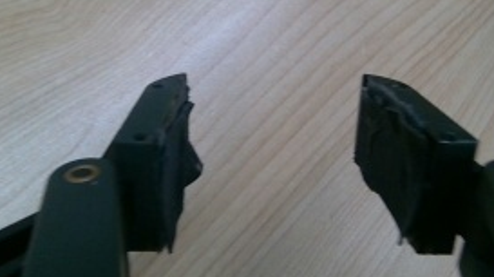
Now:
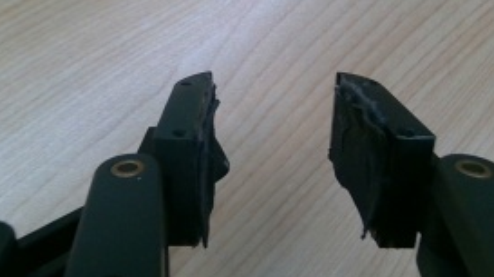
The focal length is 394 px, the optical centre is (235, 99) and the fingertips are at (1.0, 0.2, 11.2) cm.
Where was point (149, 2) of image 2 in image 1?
[65, 55]
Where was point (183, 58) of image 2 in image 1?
[100, 115]
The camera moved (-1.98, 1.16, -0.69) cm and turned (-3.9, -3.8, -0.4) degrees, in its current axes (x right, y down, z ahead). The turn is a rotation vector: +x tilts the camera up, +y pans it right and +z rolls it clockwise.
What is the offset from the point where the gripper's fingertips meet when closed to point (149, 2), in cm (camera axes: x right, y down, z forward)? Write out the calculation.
In image 1: (65, 55)
Lens distortion: small
With the camera's turn undone = (65, 55) rotated by (3.9, 3.8, 0.4) degrees = (94, 28)
Disparity in x = 94 - 149 = -55 px
Pixels from centre = 94 - 235 = -141 px
Depth = (focal length × move right - pixels from centre × move ahead) / disparity = (394 × (-1.98) - (-141) × (-0.69)) / (-55) = (-780.12 - 97.29) / (-55) = -877.41 / (-55) = 16.0 cm
Right of the camera = (x - centre x) × depth / focal length = (149 - 235) × 16.0 / 394 = -3.5 cm
Down from the camera = (y - centre y) × depth / focal length = (2 - 99) × 16.0 / 394 = -3.9 cm
From the fingertips = (right, down, depth) - fingertips = (-3.5, -3.9, 16.0) - (1.0, 0.2, 11.2) = (-4.5, -4.1, 4.8) cm
Between the fingers? no
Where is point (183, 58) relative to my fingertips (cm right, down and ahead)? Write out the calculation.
In image 1: (100, 115)
Lens distortion: small
With the camera's turn undone = (100, 115) rotated by (3.9, 3.8, 0.4) degrees = (129, 87)
Disparity in x = 129 - 183 = -54 px
Pixels from centre = 129 - 235 = -106 px
Depth = (focal length × move right - pixels from centre × move ahead) / disparity = (394 × (-1.98) - (-106) × (-0.69)) / (-54) = (-780.12 - 73.14) / (-54) = -853.26 / (-54) = 15.8 cm
Right of the camera = (x - centre x) × depth / focal length = (183 - 235) × 15.8 / 394 = -2.1 cm
Down from the camera = (y - centre y) × depth / focal length = (58 - 99) × 15.8 / 394 = -1.6 cm
From the fingertips = (right, down, depth) - fingertips = (-2.1, -1.6, 15.8) - (1.0, 0.2, 11.2) = (-3.1, -1.8, 4.6) cm
Between the fingers? no
